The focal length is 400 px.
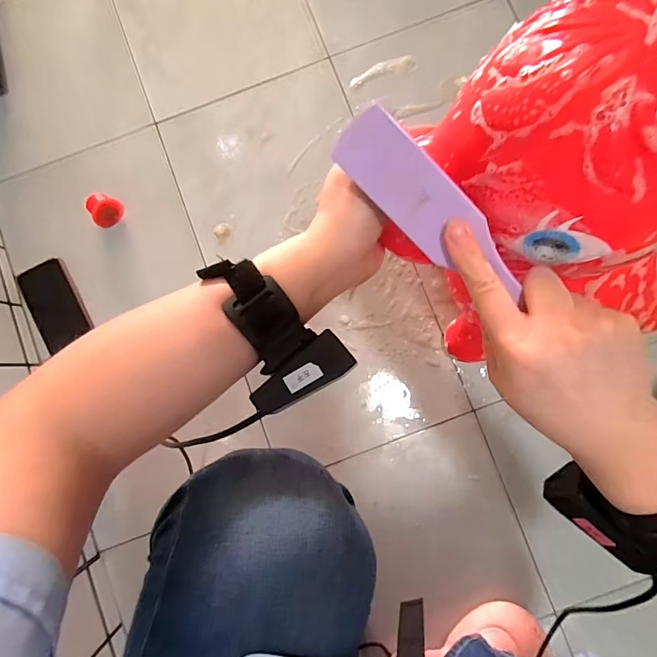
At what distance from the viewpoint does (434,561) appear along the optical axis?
57.1 cm

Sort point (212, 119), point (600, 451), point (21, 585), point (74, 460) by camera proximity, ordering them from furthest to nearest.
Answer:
1. point (212, 119)
2. point (600, 451)
3. point (74, 460)
4. point (21, 585)

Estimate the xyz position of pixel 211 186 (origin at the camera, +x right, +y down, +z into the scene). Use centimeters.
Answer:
(-18.2, -22.1, 61.8)

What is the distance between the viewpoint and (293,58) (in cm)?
63.3

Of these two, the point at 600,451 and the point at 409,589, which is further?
the point at 409,589

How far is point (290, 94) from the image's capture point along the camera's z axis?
635mm

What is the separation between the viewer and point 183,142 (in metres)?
0.629

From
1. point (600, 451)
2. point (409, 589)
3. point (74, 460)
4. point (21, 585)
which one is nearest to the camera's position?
point (21, 585)

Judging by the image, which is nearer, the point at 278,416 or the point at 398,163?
the point at 398,163

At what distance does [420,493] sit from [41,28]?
37.31 inches

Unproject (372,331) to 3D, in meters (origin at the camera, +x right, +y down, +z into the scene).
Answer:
(0.065, 0.004, 0.597)

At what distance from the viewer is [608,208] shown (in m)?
0.195

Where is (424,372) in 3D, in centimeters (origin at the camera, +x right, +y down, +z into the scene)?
(14.2, 6.5, 58.9)

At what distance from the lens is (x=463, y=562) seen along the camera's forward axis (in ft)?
1.875

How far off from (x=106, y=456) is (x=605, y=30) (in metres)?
0.310

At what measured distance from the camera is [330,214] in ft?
0.828

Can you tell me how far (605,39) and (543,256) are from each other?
0.103 m

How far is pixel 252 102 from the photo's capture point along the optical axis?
631 mm

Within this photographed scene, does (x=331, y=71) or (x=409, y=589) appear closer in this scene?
(x=409, y=589)

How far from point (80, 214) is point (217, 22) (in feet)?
1.231

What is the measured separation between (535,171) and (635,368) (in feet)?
0.391

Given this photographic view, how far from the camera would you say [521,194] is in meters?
0.212

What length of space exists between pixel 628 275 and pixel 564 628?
1.657ft
